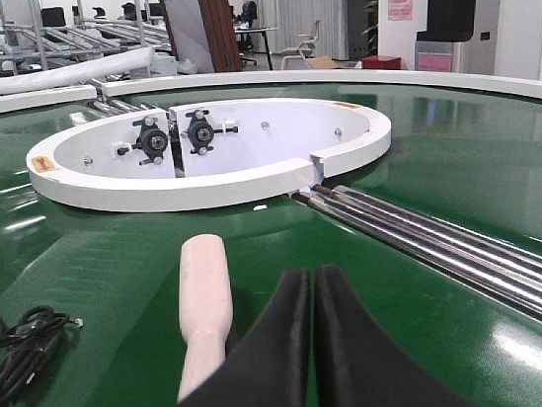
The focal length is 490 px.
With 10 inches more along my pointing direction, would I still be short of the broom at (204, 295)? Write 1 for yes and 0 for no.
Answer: 0
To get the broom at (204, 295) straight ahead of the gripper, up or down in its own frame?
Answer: down
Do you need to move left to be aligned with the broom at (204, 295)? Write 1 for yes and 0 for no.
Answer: 1
